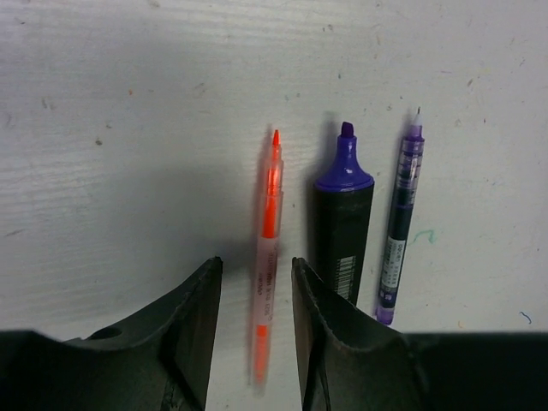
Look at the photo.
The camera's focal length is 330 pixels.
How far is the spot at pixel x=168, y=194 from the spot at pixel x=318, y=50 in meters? Around 0.082 metres
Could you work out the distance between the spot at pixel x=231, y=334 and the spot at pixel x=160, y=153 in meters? Around 0.100 metres
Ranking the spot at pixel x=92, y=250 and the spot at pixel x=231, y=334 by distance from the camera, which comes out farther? The spot at pixel x=231, y=334
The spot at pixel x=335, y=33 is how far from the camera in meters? Around 0.129 metres
